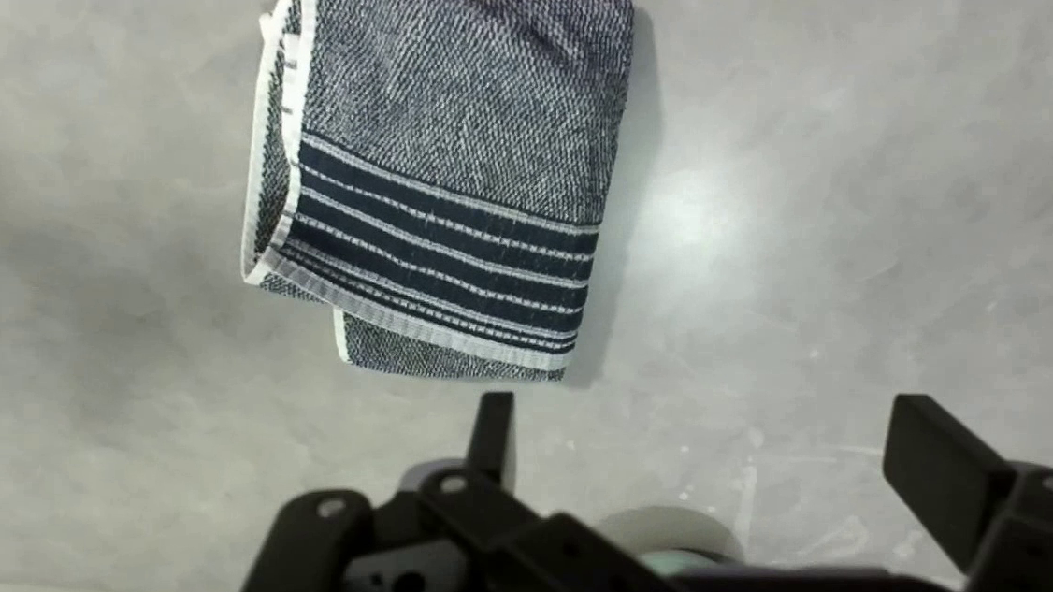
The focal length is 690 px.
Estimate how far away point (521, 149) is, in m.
0.398
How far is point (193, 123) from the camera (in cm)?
44.8
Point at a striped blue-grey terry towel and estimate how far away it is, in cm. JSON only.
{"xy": [461, 140], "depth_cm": 39.7}
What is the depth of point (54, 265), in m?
0.510
